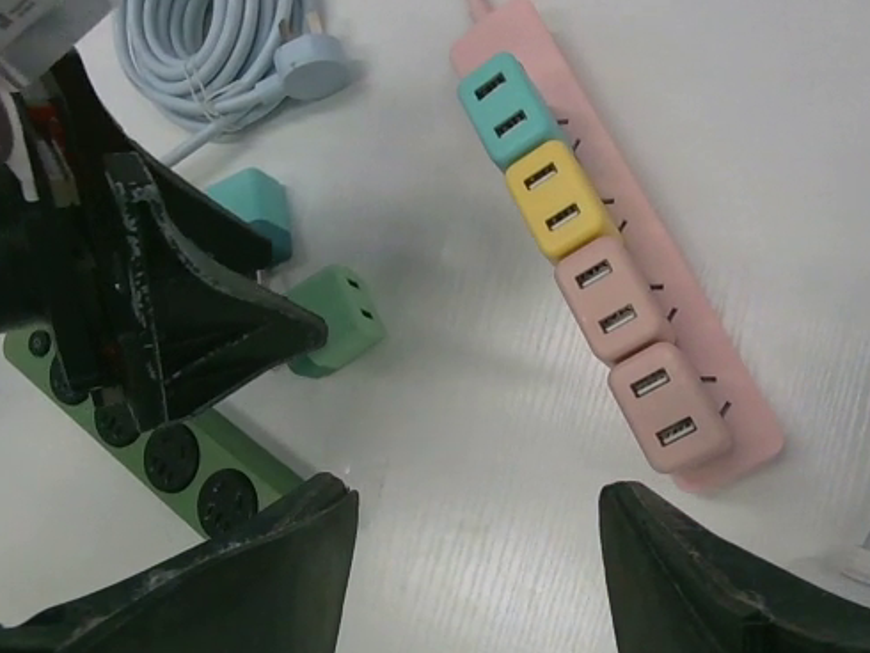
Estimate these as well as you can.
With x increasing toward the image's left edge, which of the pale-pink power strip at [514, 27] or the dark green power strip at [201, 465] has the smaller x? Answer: the pale-pink power strip
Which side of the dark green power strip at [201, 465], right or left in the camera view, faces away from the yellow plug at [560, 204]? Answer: left
